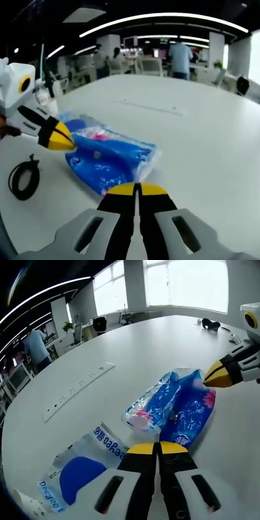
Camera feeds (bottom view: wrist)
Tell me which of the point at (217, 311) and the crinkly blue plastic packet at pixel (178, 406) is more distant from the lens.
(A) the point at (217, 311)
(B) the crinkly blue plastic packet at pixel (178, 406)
A
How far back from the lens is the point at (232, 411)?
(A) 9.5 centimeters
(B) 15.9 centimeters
B
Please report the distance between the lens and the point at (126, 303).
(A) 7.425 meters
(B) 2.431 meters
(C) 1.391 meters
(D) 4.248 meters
B
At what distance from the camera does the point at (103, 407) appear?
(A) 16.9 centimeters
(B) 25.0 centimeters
B
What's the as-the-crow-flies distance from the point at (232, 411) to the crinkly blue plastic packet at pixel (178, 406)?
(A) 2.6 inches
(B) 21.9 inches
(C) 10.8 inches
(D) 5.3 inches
D
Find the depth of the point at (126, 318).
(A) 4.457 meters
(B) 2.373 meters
B
